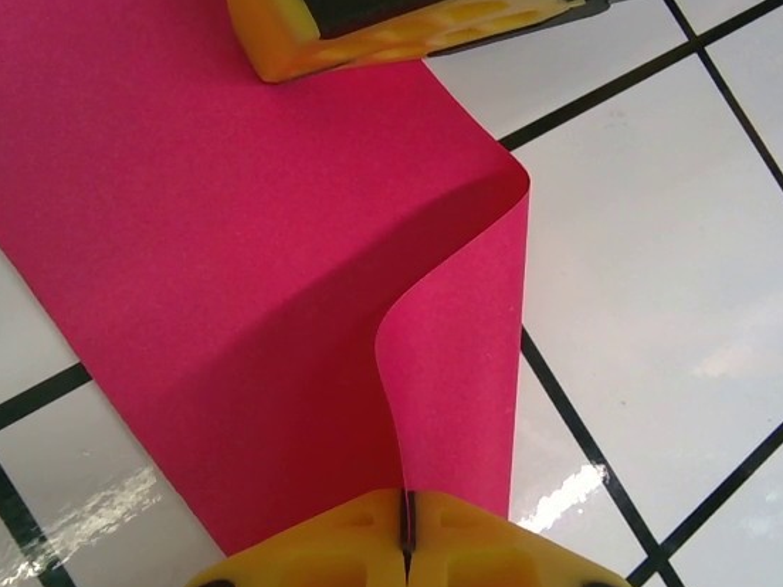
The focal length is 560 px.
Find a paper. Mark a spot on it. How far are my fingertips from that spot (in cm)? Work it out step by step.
Where the fingertips would meet: pixel (408, 519), depth ≈ 9.4 cm
Paper: pixel (162, 255), depth ≈ 10.7 cm
Forward = object depth - fingertip depth = 10.7 - 9.4 = 1.3 cm
Right of the fingertips ≈ -4.7 cm
Down from the fingertips ≈ -4.6 cm
Distance = √(forward² + right² + down²) = √(1.3² + (-4.7)² + (-4.6)²) = 6.7 cm
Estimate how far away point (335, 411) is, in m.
0.111
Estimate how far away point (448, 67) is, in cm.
13.5
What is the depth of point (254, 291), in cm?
11.1
